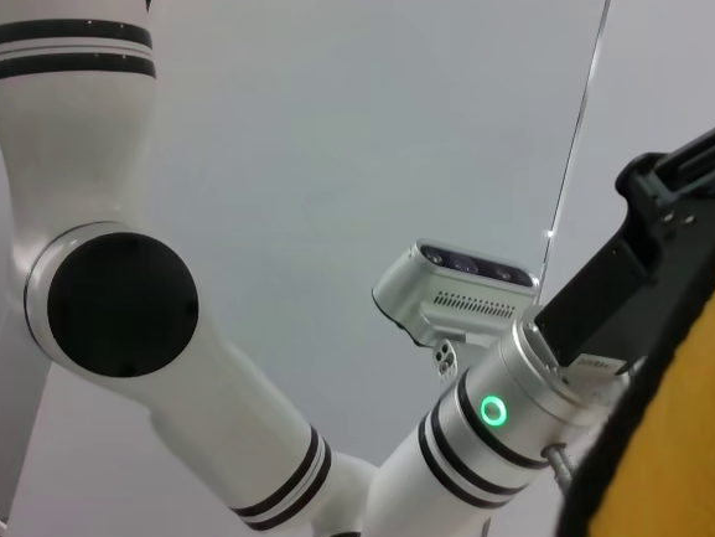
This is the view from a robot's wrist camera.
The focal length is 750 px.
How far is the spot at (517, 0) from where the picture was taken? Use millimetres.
630 millimetres
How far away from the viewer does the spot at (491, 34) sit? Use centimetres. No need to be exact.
63 centimetres
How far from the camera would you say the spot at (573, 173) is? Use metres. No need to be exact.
0.62 metres
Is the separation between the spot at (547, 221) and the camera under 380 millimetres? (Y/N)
N
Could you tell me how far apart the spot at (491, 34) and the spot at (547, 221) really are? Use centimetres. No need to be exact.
16 centimetres
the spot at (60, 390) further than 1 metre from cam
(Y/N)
N
